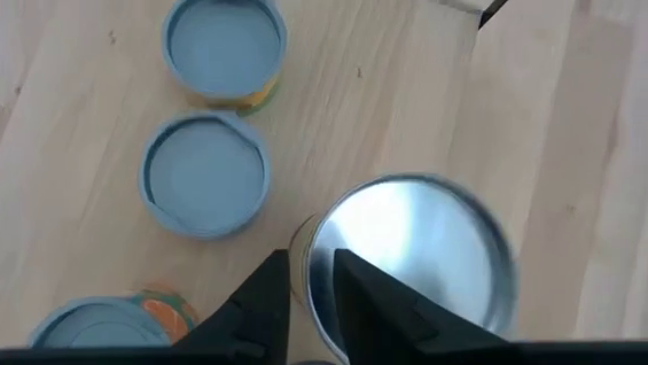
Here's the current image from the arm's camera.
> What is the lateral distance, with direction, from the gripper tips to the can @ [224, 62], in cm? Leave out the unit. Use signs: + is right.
-4.3
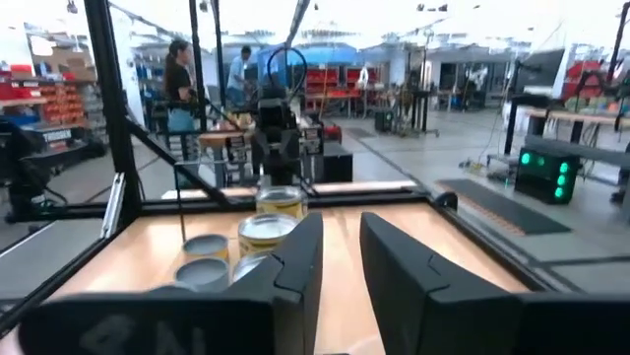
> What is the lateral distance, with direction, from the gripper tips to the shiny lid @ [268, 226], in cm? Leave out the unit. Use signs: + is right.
-6.7
